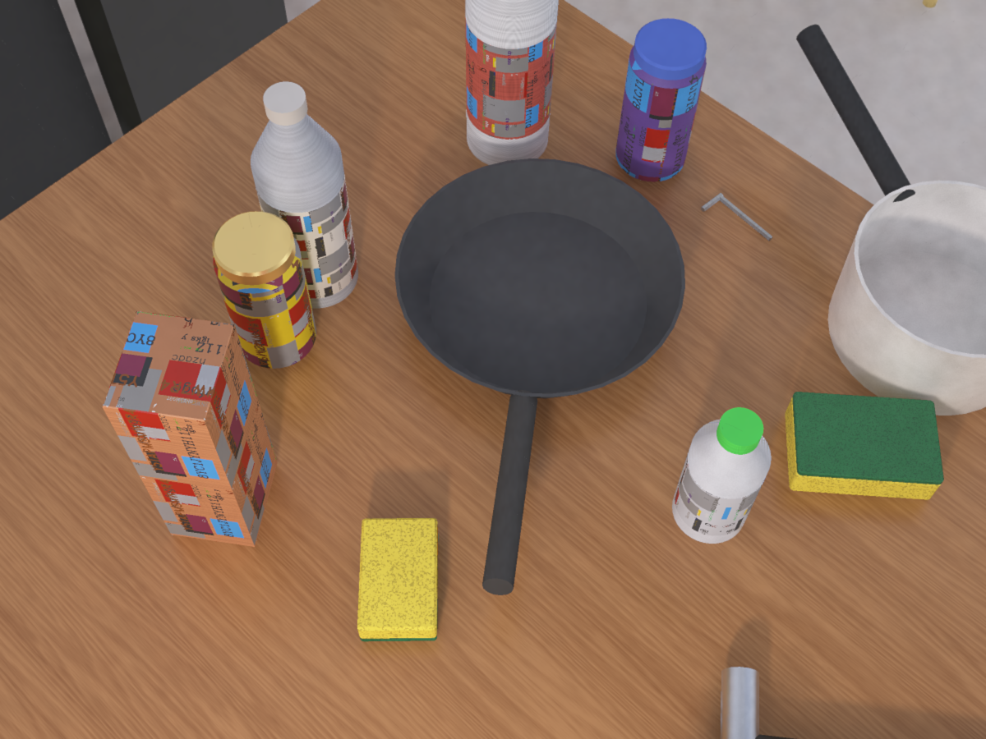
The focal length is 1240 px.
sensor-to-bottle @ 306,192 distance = 92.2 cm
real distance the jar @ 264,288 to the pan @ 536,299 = 24.7 cm
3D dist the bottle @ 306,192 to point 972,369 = 52.1 cm
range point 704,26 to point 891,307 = 159.7 cm
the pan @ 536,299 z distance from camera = 105.6 cm
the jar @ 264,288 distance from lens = 92.2 cm
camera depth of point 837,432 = 96.0 cm
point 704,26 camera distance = 251.5 cm
